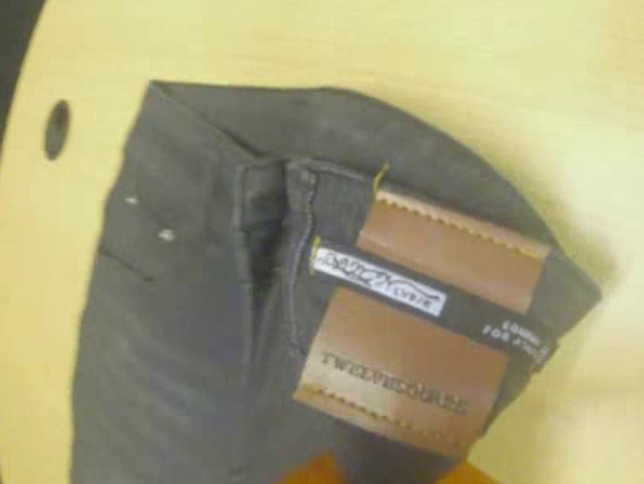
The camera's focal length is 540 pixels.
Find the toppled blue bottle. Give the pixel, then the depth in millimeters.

I don't see any toppled blue bottle in this image.

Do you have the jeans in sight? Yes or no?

Yes

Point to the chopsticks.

I don't see the chopsticks anywhere in the frame.

